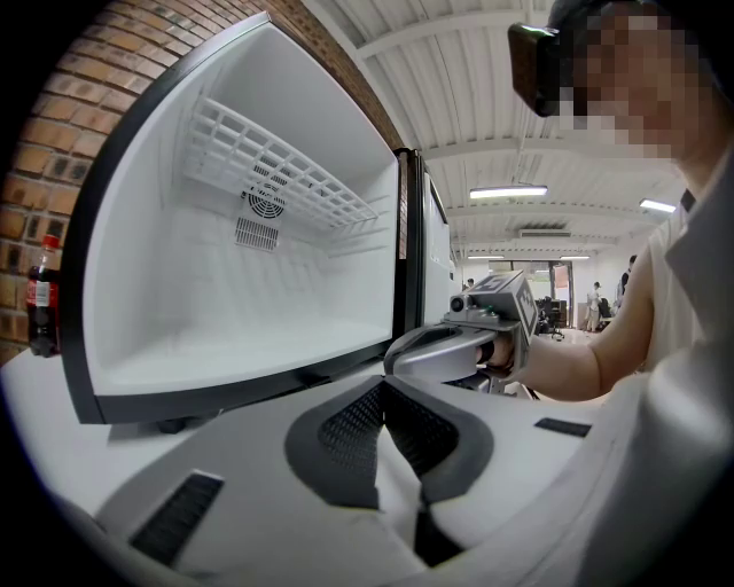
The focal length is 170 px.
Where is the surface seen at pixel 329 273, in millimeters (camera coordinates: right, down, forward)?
(-132, -54, 429)

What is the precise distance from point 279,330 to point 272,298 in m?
0.07

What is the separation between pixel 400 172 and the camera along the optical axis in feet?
1.16

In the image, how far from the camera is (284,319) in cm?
33.7

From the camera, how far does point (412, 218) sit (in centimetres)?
34.2

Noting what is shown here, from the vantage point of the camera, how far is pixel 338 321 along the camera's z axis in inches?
16.10

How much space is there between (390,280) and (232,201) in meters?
0.34

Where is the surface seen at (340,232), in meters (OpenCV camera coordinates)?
(-0.104, -0.157, 0.415)

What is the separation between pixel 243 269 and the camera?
10.53 inches

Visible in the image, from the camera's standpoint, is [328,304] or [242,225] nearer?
[242,225]

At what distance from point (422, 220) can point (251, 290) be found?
1.190 feet

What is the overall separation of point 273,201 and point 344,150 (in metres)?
0.18

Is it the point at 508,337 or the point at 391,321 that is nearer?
the point at 508,337

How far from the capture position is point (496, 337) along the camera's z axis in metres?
0.15

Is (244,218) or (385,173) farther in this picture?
(385,173)

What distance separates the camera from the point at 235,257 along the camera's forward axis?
254 mm

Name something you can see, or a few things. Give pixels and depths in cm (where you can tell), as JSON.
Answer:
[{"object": "fridge", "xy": [231, 276], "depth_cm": 24.8}, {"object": "bottle", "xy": [41, 295]}]

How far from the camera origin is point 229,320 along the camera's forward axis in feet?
0.81
